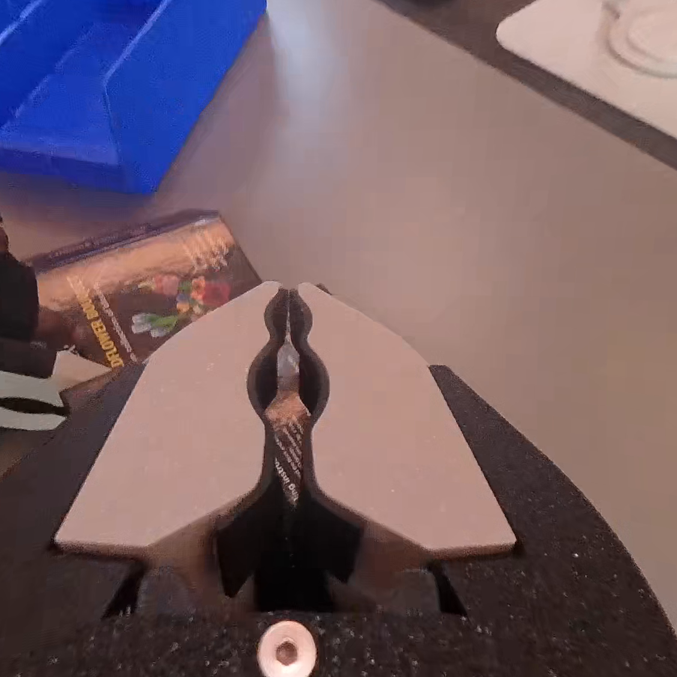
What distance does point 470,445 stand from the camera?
8.2 centimetres

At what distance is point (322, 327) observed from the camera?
108 millimetres

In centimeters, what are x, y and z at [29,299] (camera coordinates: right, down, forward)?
(-14.8, -1.9, 21.8)

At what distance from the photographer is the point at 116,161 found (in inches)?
12.46

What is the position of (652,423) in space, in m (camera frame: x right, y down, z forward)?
(0.161, 0.043, 0.270)

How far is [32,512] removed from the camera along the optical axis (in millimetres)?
65

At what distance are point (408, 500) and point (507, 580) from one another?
0.61 inches

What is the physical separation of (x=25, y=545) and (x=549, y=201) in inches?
14.07

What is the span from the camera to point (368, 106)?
400 mm

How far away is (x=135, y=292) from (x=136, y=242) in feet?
0.143

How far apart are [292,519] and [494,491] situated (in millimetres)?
197

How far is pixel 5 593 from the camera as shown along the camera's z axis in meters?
0.056

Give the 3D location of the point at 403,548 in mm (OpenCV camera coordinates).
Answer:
(8, 28, 67)

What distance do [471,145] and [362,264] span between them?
0.135m

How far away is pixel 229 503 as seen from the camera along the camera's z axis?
0.227ft

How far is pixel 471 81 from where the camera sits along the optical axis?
405 millimetres

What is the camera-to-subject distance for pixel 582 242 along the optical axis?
0.325 meters
